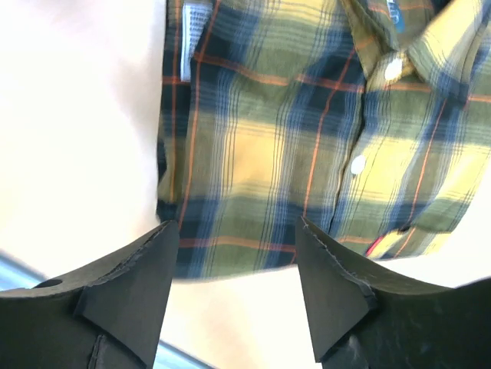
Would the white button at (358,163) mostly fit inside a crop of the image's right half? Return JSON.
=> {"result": "yes"}
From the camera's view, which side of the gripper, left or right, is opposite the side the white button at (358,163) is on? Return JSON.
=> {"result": "left"}
